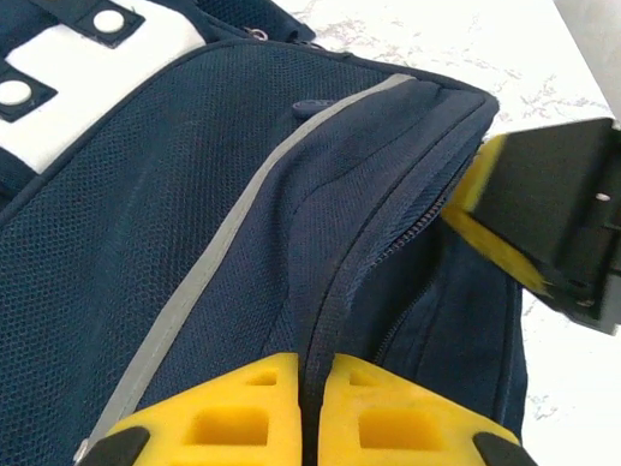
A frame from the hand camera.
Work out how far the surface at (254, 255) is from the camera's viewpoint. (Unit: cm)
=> about 14.3 centimetres
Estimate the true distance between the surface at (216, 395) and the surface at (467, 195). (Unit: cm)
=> about 13.6 centimetres
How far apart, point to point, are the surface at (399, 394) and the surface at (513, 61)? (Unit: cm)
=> about 49.5 centimetres
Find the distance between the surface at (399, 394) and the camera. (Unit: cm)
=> about 7.4 centimetres
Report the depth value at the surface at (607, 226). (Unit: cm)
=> about 15.3 centimetres
